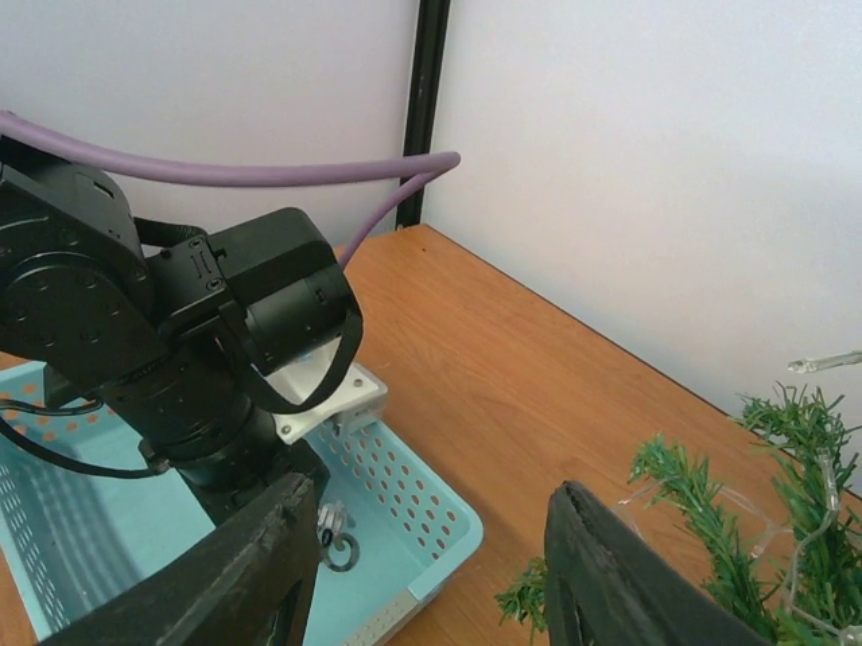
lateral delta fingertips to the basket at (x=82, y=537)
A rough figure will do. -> left 0.24 m
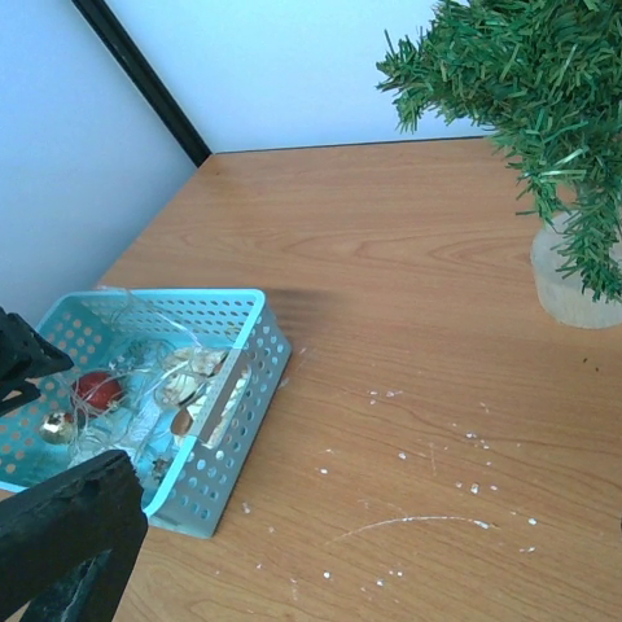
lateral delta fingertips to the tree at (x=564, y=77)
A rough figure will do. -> right 0.09 m
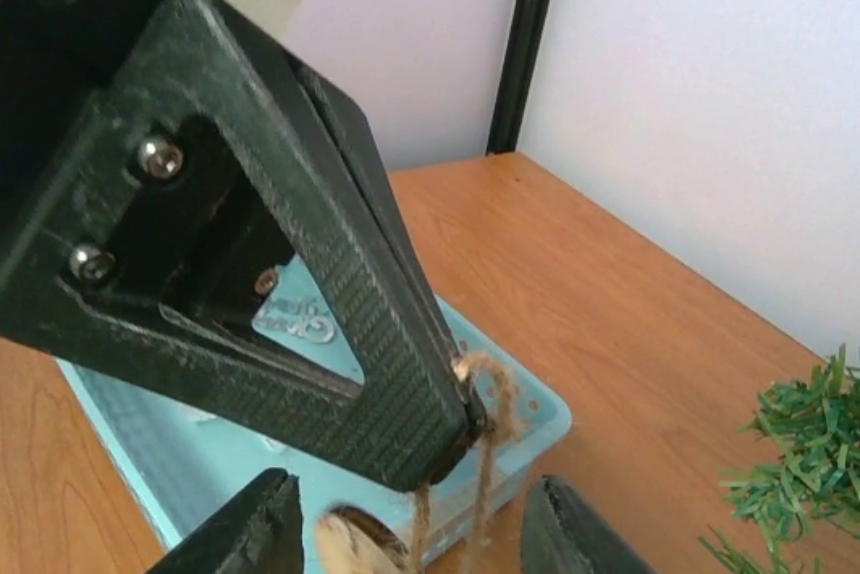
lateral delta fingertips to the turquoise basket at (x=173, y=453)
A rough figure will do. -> left 0.15 m
